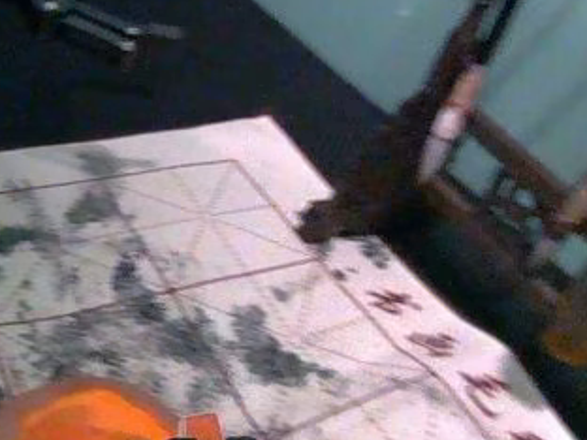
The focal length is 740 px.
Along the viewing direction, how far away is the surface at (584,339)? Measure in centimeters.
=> 33.5
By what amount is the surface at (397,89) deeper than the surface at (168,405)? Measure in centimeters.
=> 27.0
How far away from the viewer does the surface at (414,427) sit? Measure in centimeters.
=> 35.5
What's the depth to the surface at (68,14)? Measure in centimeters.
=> 35.0
